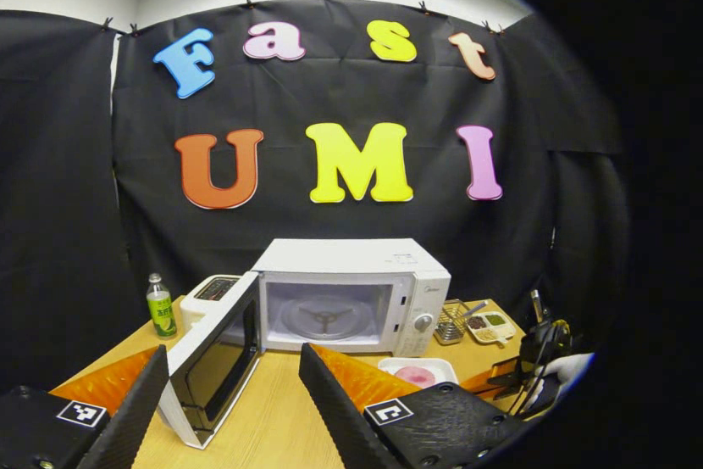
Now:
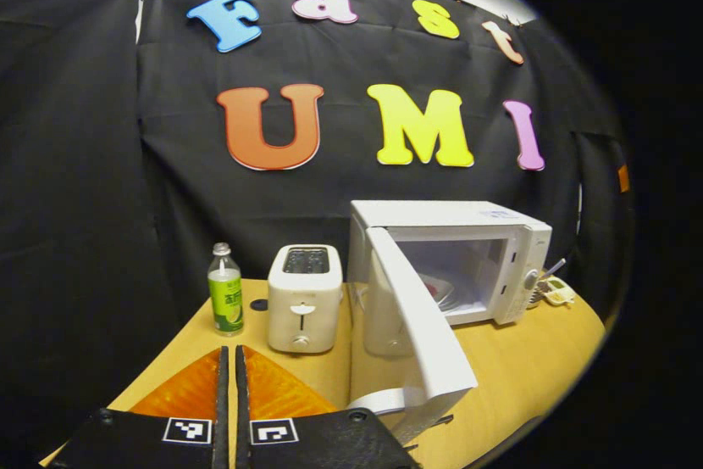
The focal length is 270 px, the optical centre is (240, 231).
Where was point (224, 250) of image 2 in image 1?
[156, 279]
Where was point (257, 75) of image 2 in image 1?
[209, 120]
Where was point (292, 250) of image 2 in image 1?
[216, 279]
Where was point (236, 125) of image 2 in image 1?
[189, 169]
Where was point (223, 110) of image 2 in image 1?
[179, 155]
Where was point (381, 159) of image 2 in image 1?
[314, 198]
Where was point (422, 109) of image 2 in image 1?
[360, 146]
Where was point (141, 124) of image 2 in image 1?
[115, 166]
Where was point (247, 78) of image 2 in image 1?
[201, 124]
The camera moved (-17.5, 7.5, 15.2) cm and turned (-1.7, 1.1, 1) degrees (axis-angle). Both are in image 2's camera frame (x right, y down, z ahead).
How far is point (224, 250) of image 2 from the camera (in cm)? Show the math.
Same point in image 1: (156, 279)
Lens distortion: too large to triangulate
Depth ~ 43.1 cm
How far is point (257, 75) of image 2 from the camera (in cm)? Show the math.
Same point in image 1: (209, 120)
Lens distortion: too large to triangulate
Depth ~ 65.4 cm
